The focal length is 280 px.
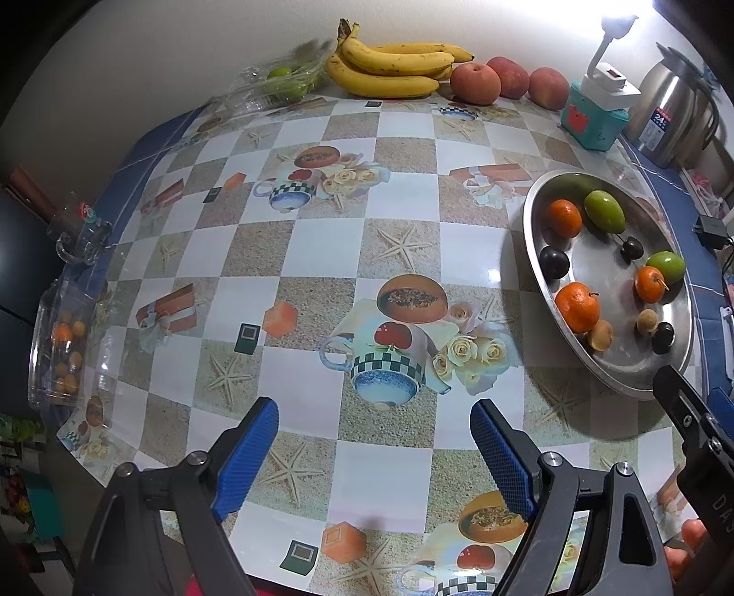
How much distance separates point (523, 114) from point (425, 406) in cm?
42.1

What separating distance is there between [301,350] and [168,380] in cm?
14.3

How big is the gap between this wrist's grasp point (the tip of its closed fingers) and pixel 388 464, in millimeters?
79

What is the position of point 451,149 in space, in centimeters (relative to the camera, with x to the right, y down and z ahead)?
(8.8, -19.2, 26.1)

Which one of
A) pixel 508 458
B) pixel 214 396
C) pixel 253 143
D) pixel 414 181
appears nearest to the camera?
pixel 508 458

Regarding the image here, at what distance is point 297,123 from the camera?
12.01 inches

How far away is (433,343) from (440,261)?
0.070m

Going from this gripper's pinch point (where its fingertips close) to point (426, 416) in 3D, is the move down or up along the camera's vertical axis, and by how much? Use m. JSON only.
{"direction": "down", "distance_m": 0.031}

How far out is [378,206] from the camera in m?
0.246

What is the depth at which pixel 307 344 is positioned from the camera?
0.209 metres

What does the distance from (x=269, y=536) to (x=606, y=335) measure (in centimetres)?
30.8

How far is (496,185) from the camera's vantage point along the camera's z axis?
9.54 inches

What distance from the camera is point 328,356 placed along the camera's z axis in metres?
0.205

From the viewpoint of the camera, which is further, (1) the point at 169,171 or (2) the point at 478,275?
(1) the point at 169,171

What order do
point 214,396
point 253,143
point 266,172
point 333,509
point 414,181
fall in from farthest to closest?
point 253,143, point 266,172, point 414,181, point 214,396, point 333,509

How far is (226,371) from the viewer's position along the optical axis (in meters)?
0.209

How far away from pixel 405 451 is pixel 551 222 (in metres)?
0.234

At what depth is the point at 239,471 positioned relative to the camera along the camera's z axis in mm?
71

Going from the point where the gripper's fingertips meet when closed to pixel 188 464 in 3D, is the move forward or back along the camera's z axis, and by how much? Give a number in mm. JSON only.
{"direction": "back", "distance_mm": 68}

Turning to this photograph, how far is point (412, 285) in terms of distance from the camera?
0.217 m

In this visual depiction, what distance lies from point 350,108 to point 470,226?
25.0cm

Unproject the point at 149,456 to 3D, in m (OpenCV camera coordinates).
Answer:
(-0.217, 0.131, 0.187)

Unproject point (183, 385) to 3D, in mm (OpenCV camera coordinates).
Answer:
(-170, 57, 209)

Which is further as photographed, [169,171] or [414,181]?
[169,171]

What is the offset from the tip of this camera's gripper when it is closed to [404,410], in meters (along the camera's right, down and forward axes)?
(0.023, 0.027, 0.059)

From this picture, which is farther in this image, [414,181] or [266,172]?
[266,172]

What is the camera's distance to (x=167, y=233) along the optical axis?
27.3 centimetres
